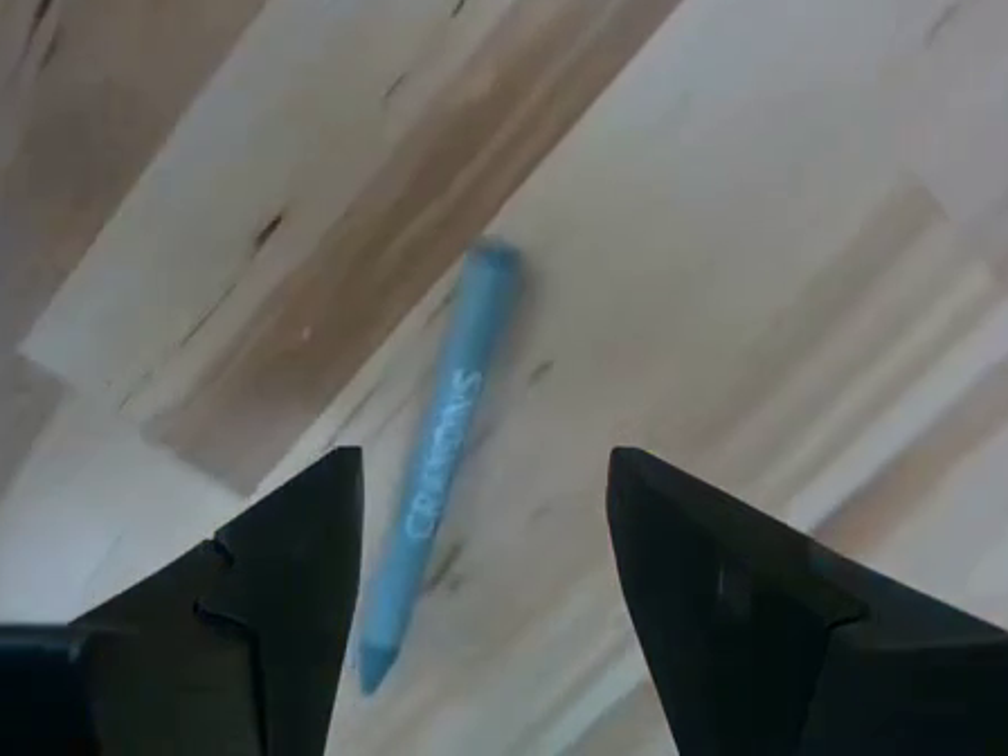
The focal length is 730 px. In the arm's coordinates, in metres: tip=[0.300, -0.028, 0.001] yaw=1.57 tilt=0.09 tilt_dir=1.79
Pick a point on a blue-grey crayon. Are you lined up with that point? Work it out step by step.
Blue-grey crayon: pixel (444, 433)
Going straight down, the gripper lands at: (483, 440)
Offset right in the picture ≈ -0.007 m
Offset up in the picture ≈ 0.002 m
Picture right, in the arm's axes = (cos(yaw), sin(yaw)) = (cos(1.57), sin(1.57)) = (0.001, 1.000)
Picture up, in the arm's axes = (-sin(yaw), cos(yaw)) = (-1.000, 0.001)
Move = offset right × picture right + offset up × picture up = -0.007 × (0.001, 1.000) + 0.002 × (-1.000, 0.001) = (-0.002, -0.007) m
New position = tip + move = (0.300, -0.028) + (-0.002, -0.007) = (0.298, -0.035) m
Distance to move = √((-0.002)² + (-0.007)²) = 0.007 m
Lined up (within 0.02 m)? 0.007 < 0.02, so yes
